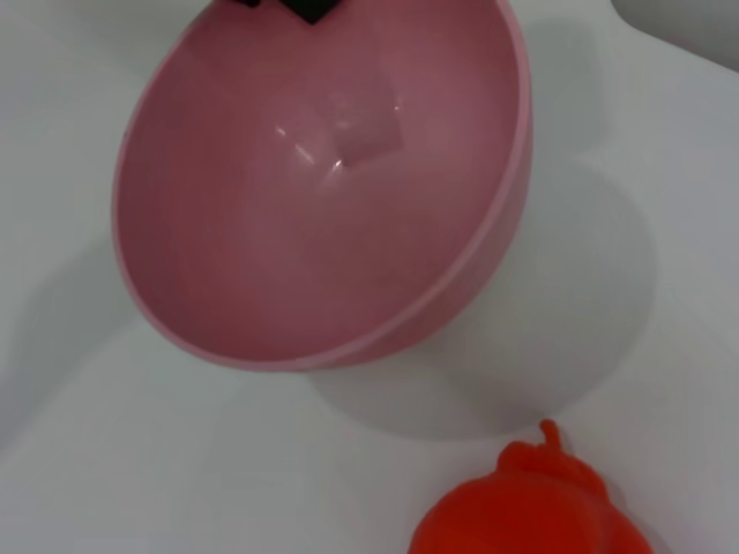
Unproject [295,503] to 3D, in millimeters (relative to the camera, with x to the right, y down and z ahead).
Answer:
(-31, 86, 267)

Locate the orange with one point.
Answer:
(537, 513)

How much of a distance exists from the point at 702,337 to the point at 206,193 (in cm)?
19.9

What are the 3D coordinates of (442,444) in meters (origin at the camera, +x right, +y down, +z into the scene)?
(0.024, 0.062, 0.260)

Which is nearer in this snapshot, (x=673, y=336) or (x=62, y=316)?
(x=673, y=336)

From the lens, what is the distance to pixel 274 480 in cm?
27.5

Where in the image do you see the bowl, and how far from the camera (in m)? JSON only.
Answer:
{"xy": [313, 196], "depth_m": 0.302}

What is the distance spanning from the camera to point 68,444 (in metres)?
0.31

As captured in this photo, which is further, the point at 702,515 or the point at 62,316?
the point at 62,316

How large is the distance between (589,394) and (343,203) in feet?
0.41

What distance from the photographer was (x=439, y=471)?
0.25 metres

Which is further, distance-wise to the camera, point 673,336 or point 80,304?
point 80,304

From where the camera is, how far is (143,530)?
0.28 metres

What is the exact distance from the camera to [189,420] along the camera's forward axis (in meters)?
0.30

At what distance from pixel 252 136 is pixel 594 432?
0.18m

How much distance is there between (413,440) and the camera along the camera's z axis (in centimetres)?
26.5

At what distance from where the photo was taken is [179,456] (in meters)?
0.29

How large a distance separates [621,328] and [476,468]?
0.249 feet

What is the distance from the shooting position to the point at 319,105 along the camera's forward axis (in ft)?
0.98
